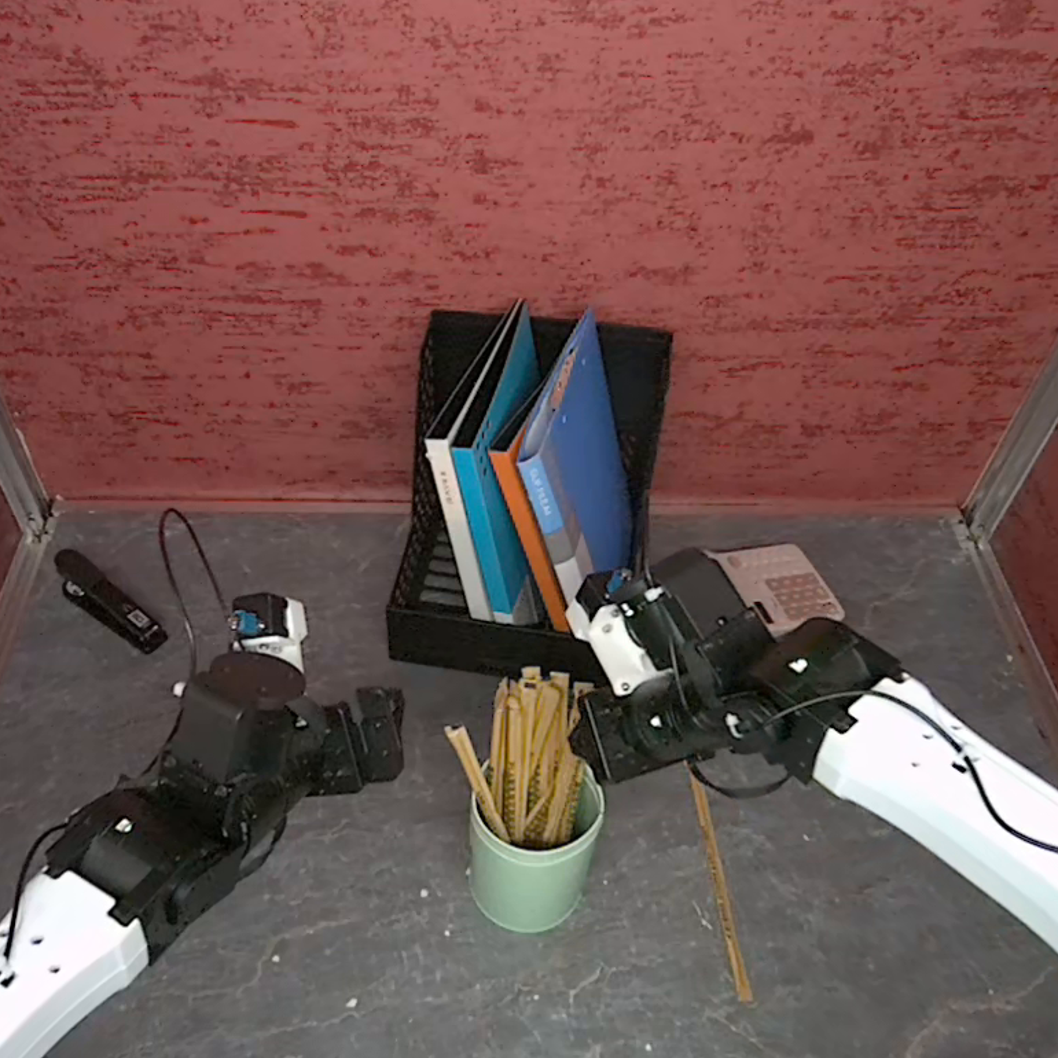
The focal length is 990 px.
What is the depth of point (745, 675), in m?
0.55
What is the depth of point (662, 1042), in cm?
84.5
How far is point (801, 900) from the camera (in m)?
0.92
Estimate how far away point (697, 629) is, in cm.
59.6
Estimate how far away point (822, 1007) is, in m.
0.86
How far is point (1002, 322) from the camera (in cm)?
105.8
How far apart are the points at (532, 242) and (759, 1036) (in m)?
0.76
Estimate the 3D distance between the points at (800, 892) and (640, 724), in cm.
36.4
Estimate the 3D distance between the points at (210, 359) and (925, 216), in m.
0.74
